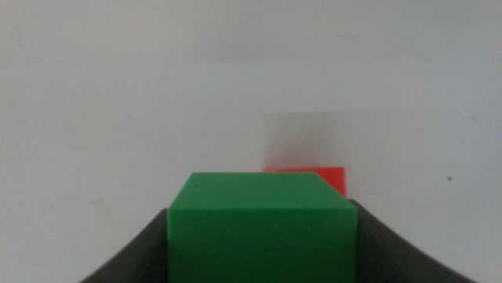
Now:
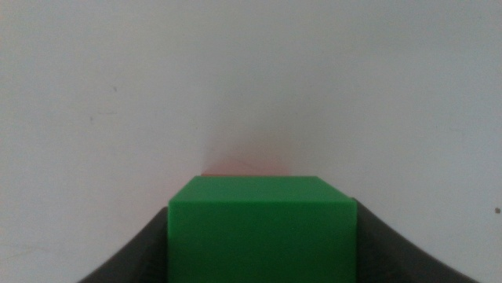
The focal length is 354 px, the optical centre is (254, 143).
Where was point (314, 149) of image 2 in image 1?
[340, 152]
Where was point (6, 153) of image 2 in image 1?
[144, 168]
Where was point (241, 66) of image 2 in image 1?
[290, 102]
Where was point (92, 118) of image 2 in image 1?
[199, 141]
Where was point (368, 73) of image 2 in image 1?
[369, 101]
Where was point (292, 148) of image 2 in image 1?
[327, 152]
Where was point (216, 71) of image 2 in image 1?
[275, 106]
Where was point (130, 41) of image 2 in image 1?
[220, 90]
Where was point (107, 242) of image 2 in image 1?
hidden
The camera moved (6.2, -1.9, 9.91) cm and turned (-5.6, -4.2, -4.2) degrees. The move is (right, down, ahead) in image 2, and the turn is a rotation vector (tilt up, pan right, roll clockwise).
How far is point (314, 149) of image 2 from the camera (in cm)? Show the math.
In image 1: (340, 152)
Lens distortion: small
Corrected for the turn = (340, 152) rotated by (5.6, 4.2, 4.2) degrees = (369, 125)
Parallax in x = 369 - 314 = 55 px
Pixels from centre = 369 - 254 = 115 px
Depth = (focal length * move right - pixels from centre * move ahead) / parallax = (354 * 6.2 - 115 * 9.91) / 55 = (2194.8 - 1139.65) / 55 = 1055.15 / 55 = 19.2 cm
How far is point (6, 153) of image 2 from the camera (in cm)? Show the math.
In image 1: (144, 168)
Lens distortion: small
Corrected for the turn = (144, 168) rotated by (5.6, 4.2, 4.2) degrees = (172, 126)
Parallax in x = 172 - 6 = 166 px
Pixels from centre = 172 - 254 = -82 px
Depth = (focal length * move right - pixels from centre * move ahead) / parallax = (354 * 6.2 - (-82) * 9.91) / 166 = (2194.8 - (-812.62)) / 166 = 3007.42 / 166 = 18.1 cm
